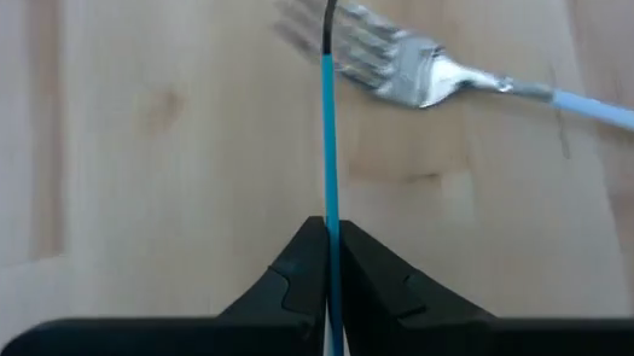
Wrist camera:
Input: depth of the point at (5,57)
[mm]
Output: 122 mm
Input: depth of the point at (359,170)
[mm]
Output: 129 mm
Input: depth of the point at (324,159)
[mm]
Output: 128 mm
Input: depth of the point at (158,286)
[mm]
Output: 119 mm
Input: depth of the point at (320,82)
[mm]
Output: 132 mm
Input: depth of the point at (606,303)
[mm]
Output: 132 mm
